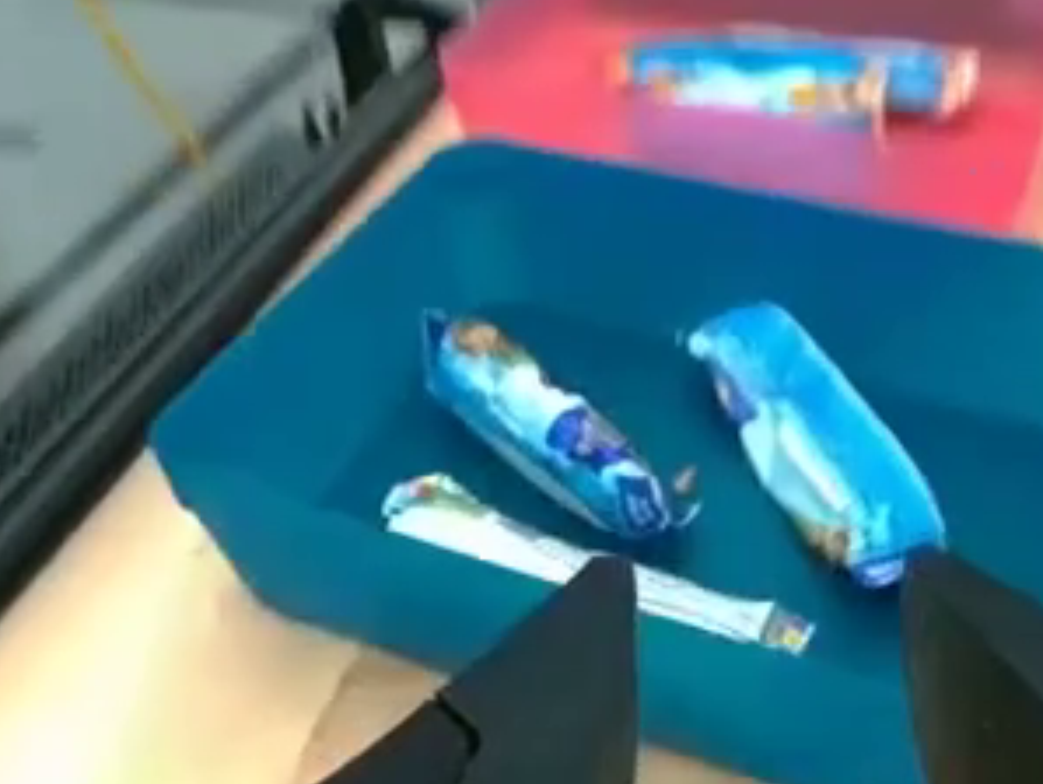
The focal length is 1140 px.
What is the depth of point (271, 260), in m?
0.471
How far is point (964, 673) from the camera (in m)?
0.089
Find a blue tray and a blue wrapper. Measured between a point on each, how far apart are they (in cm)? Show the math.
Blue tray: pixel (978, 330), depth: about 38.4 cm
Blue wrapper: pixel (838, 470), depth: about 35.5 cm
Offset across the image: about 6.9 cm
Depth offset = 38.4 - 35.5 = 2.9 cm
Total distance = sqrt(offset across the image^2 + depth offset^2) = sqrt(6.9^2 + 2.9^2) = 7.5 cm
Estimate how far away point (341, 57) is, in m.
0.622
